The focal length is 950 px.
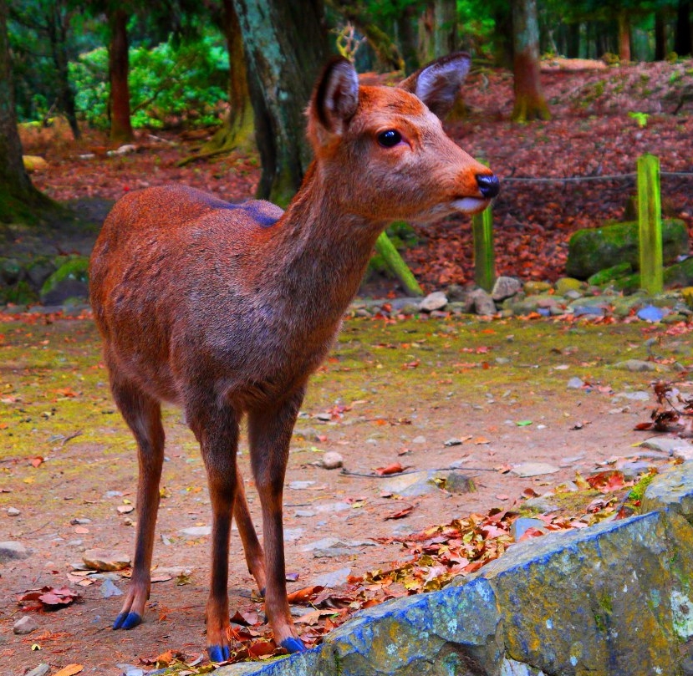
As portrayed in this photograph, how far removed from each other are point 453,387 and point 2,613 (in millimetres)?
4695

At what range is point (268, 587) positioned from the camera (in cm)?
390

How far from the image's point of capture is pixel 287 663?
9.10 feet

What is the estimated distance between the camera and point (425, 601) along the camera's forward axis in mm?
2838

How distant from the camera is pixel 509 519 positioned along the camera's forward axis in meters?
4.67

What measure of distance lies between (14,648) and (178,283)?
5.32ft

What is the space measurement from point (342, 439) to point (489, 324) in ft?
14.1

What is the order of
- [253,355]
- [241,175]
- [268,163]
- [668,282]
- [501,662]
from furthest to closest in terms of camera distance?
[241,175] > [268,163] > [668,282] > [253,355] > [501,662]

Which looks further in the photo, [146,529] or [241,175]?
[241,175]

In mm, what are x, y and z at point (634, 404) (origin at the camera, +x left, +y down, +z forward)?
(-2131, 488, 7004)

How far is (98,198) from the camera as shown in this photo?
17.1 metres

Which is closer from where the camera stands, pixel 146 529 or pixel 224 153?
pixel 146 529

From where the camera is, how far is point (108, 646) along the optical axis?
12.8 ft

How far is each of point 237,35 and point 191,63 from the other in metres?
6.99

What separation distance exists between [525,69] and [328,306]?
61.5ft

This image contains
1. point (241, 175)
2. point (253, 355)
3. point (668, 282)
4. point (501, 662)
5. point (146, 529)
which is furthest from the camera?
point (241, 175)

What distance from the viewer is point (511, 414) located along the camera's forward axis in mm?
7121

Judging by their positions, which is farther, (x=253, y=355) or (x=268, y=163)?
(x=268, y=163)

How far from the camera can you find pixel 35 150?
25.9 m

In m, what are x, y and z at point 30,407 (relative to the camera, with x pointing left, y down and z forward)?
(2.67, 0.59, 8.02)

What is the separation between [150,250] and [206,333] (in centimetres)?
82

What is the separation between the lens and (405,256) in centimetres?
1409

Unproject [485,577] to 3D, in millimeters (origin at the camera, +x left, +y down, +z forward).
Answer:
(-434, 750, 2961)
